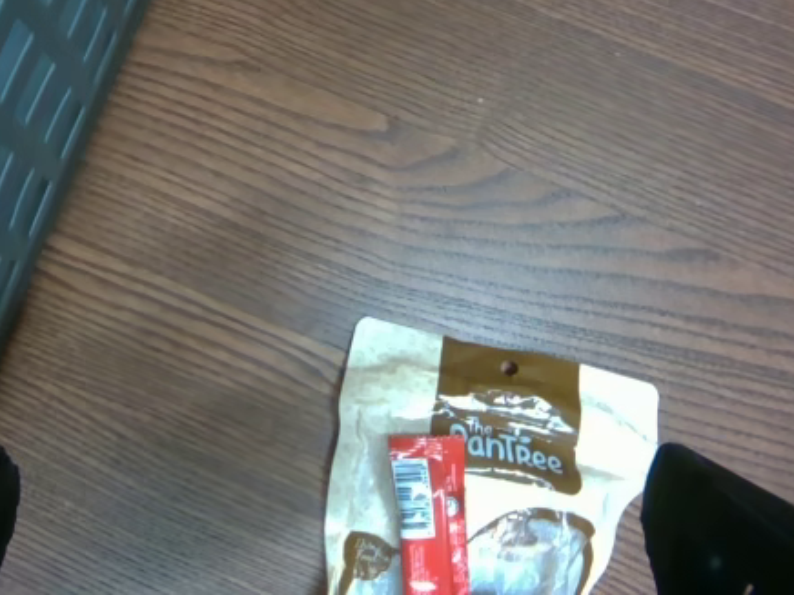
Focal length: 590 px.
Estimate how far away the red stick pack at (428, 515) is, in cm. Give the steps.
True span ≈ 2.8 cm
Opposite edges: (399, 516), (463, 514)
Span in pixels = √((463 − 399)² + (516 − 514)²) = 64 px
Depth = focal length × true span ÷ span in pixels = 590 × 2.8 ÷ 64 = 25.8 cm
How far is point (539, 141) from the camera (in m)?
0.312
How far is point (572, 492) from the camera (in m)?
0.265
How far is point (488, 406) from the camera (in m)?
0.277
